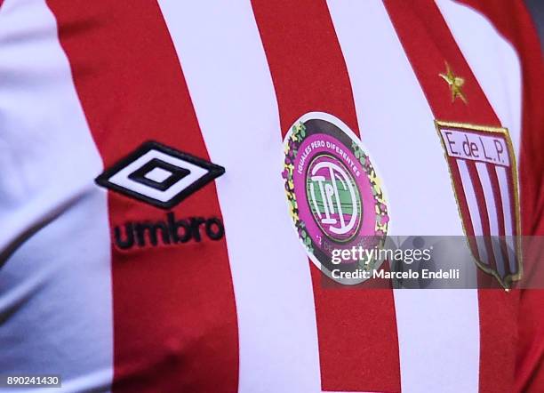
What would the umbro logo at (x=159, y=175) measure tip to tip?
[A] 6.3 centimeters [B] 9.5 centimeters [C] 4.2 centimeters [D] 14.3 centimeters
A
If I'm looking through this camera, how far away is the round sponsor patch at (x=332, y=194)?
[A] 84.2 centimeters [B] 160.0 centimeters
A
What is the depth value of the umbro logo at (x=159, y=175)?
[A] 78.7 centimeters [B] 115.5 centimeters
A
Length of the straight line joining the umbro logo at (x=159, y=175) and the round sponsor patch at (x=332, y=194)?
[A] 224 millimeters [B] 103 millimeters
B
